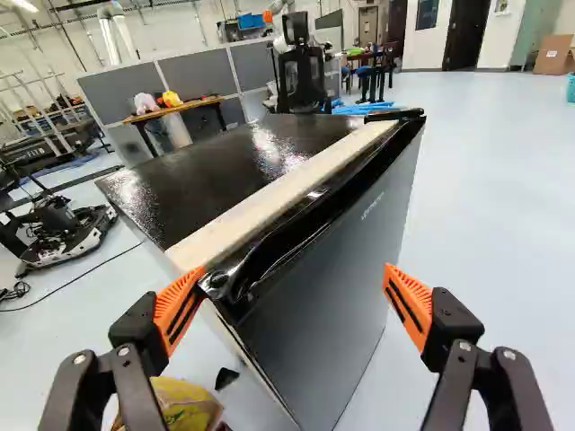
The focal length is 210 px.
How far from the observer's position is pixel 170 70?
2.394m

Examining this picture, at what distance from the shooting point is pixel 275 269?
7.09 inches

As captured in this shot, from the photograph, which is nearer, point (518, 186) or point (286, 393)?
point (286, 393)

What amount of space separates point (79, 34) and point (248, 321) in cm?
801.2

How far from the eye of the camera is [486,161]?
5.875ft

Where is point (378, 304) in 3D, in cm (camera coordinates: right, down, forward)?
(22.4, 22.1, 58.3)

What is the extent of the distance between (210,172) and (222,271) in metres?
0.206

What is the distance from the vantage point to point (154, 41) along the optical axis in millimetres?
5677

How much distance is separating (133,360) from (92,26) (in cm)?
796.4

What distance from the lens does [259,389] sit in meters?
0.770

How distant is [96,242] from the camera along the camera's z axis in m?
1.633

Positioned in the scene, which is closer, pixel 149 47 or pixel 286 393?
pixel 286 393

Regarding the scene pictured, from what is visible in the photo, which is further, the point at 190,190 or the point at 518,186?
the point at 518,186

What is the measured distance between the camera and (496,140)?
208.5 centimetres

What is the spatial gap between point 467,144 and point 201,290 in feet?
9.056

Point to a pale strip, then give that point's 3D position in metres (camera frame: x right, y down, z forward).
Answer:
[269, 197], at (-0.029, -0.028, 0.232)

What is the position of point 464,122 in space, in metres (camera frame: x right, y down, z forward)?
(2.049, -1.241, 2.593)

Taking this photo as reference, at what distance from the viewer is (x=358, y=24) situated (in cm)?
683.2
